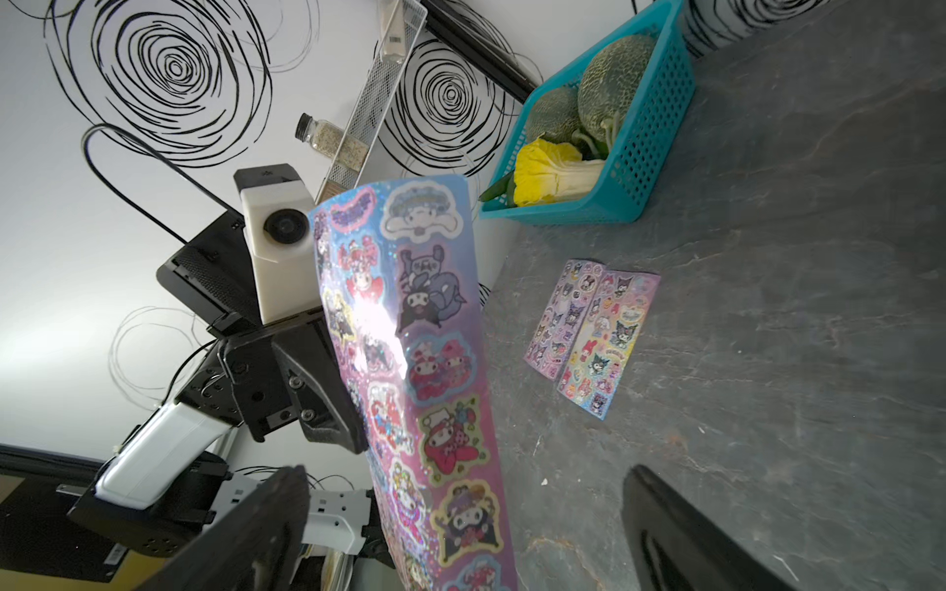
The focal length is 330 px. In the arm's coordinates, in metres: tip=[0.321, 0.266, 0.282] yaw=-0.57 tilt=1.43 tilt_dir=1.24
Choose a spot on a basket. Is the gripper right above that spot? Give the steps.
Basket: pixel (616, 202)
Spot straight below the gripper: (866, 590)
Error right in the picture ~ 0.017 m (measured in the arm's xy plane; from this camera angle, the point appears left of the landing spot)
Error up in the picture ~ 0.337 m
Picture right, in the arm's axes = (cos(yaw), sin(yaw)) = (cos(-0.57), sin(-0.57)) = (0.842, -0.540)
Picture up, in the arm's axes = (-sin(yaw), cos(yaw)) = (0.540, 0.842)
Move = error right * picture right + error up * picture up = 0.017 * (0.842, -0.540) + 0.337 * (0.540, 0.842) = (0.196, 0.275) m
New position = tip + move = (0.321, 0.266) + (0.196, 0.275) = (0.517, 0.541) m
Distance to move = sqrt(0.196**2 + 0.275**2) = 0.338 m
Lined up (within 0.02 m)? 0.338 >= 0.02, so no
